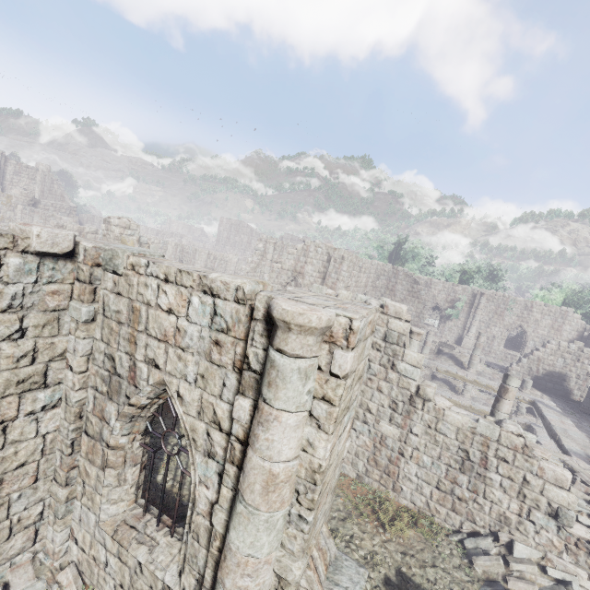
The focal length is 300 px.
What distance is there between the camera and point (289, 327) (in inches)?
121

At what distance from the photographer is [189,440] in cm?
461

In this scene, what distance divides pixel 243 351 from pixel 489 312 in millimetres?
36470

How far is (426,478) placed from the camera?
905 centimetres

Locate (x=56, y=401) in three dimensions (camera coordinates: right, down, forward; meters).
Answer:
(-4.42, 1.97, 5.47)

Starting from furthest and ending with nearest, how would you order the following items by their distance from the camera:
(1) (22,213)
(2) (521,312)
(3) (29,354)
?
(1) (22,213) → (2) (521,312) → (3) (29,354)

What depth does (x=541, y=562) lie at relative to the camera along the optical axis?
761 cm

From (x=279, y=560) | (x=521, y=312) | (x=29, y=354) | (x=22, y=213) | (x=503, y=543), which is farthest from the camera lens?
(x=22, y=213)

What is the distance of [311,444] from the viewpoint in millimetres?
3371

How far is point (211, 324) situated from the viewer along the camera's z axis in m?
4.23

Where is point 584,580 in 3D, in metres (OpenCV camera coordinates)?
(7.13, 7.02, 7.26)

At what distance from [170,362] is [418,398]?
7637 mm

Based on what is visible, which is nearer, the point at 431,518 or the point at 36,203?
the point at 431,518

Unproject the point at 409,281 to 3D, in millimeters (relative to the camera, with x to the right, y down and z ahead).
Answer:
(10803, -1258, 27766)

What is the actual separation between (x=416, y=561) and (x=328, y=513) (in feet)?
17.4

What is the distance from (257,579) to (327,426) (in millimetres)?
2109

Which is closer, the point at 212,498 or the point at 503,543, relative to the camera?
the point at 212,498

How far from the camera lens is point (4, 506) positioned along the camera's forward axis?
513cm

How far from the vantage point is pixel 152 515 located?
5.70 meters

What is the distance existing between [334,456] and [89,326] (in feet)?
15.5

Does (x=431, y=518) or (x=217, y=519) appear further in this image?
(x=431, y=518)

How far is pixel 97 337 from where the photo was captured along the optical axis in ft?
17.7

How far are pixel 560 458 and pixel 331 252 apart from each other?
15498 mm
